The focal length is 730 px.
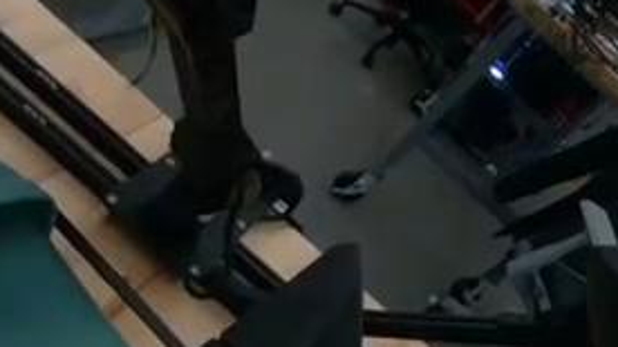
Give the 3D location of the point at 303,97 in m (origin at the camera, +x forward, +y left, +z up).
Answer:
(3.158, 0.015, 0.328)

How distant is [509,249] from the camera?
2.431m

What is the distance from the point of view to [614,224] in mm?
2098

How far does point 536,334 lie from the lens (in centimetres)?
66.4

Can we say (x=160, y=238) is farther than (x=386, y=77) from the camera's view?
No

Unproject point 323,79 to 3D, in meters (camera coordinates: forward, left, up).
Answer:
(3.383, -0.076, 0.436)

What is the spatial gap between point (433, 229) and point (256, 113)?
0.873 metres

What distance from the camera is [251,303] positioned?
2.528 ft

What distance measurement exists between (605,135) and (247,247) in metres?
1.847

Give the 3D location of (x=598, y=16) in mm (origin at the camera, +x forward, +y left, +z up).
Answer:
(2625, -1101, 597)

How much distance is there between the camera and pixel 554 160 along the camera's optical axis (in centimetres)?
239.6

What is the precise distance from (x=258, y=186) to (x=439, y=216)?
2481 millimetres

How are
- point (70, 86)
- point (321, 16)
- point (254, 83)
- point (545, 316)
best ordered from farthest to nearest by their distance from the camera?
point (321, 16) → point (254, 83) → point (70, 86) → point (545, 316)

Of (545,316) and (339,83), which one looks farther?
(339,83)

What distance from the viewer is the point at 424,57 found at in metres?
4.046

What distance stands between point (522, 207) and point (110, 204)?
2.017 m

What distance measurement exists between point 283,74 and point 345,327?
313.8 centimetres

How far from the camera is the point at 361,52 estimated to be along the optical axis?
3.884 metres

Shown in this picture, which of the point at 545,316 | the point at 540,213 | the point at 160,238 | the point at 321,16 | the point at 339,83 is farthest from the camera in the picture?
the point at 321,16

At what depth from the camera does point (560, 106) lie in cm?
336.7

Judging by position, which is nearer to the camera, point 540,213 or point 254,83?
point 540,213

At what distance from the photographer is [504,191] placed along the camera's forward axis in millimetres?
2439

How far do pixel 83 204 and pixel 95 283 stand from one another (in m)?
0.096
